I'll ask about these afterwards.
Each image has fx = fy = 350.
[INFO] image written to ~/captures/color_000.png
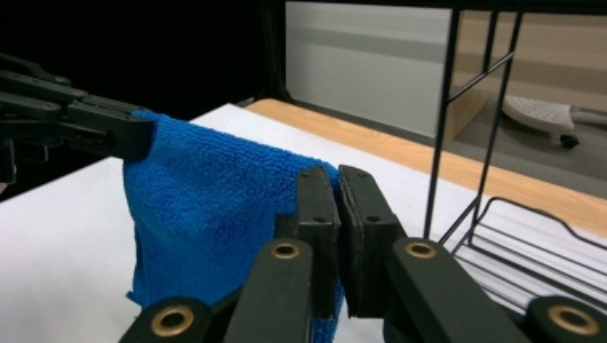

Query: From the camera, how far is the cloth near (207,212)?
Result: approx. 7in
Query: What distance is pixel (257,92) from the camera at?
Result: approx. 71in
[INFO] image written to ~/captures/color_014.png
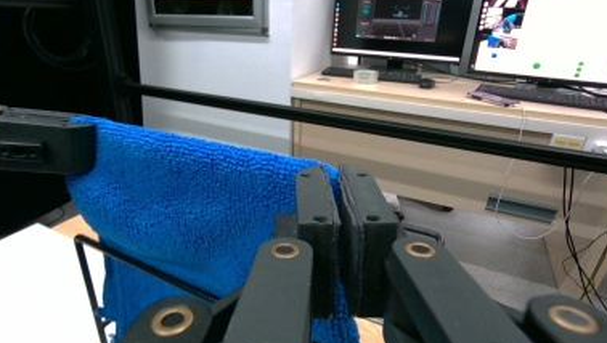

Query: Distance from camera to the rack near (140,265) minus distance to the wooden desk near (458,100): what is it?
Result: approx. -40in
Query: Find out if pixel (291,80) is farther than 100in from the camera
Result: no
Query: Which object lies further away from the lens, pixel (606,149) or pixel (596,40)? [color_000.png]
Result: pixel (606,149)
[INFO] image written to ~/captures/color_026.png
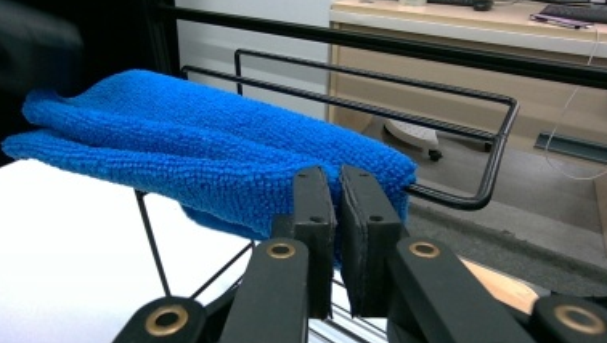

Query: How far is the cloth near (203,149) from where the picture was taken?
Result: approx. 5in
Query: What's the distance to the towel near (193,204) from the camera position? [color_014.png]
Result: approx. 6in
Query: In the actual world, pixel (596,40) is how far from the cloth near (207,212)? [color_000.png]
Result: approx. 54in
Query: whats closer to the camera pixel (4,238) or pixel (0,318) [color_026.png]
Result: pixel (0,318)
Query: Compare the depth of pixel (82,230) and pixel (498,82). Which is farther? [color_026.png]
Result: pixel (498,82)
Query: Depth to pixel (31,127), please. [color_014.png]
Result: approx. 6in
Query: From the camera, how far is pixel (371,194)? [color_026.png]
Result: approx. 3in
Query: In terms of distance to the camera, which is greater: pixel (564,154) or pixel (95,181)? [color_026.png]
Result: pixel (564,154)
